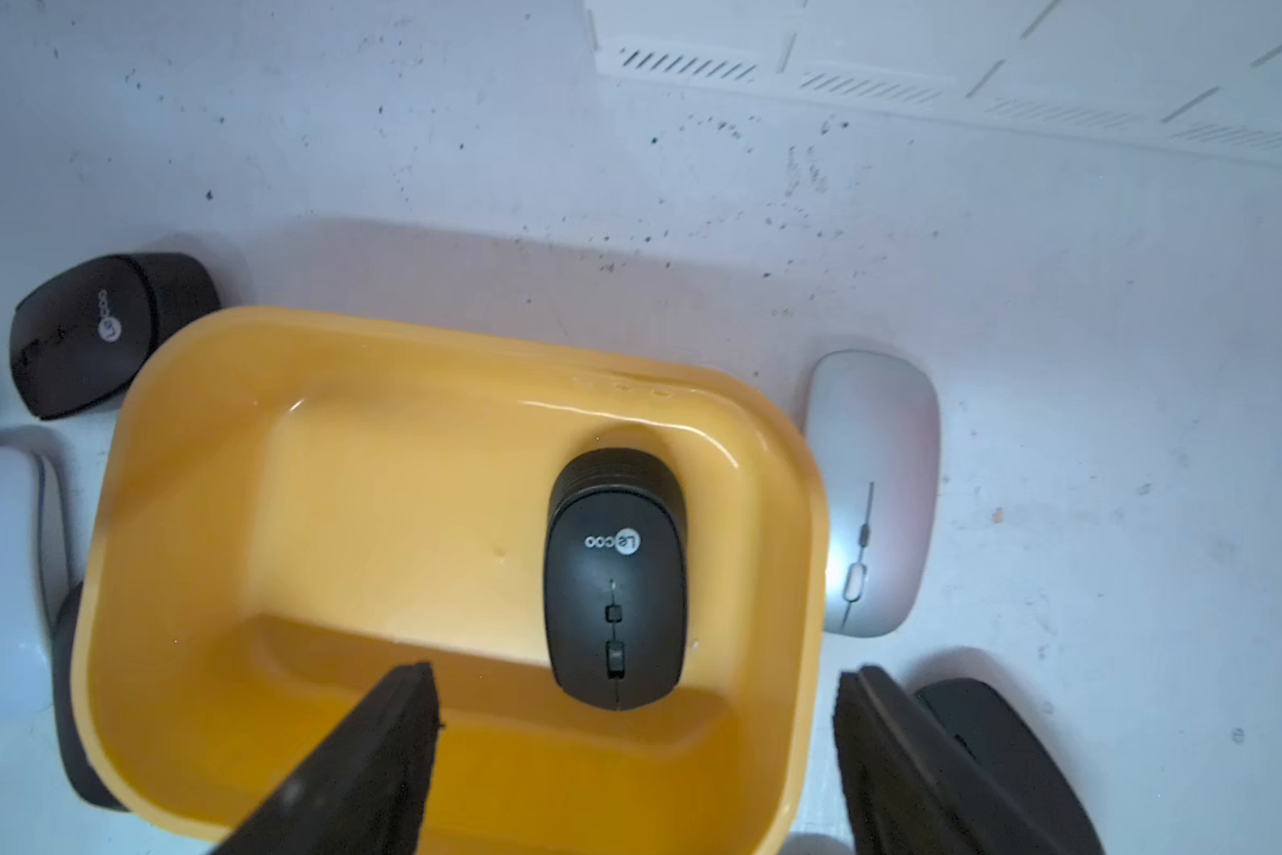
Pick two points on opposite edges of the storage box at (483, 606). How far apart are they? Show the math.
True span ≈ 24.9 cm
Endpoints: (91, 552), (818, 653)
Span in pixels = √((818 − 91)² + (653 − 552)²) = 734 px
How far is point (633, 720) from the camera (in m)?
0.230
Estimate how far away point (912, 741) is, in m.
0.076
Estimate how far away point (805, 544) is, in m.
0.181
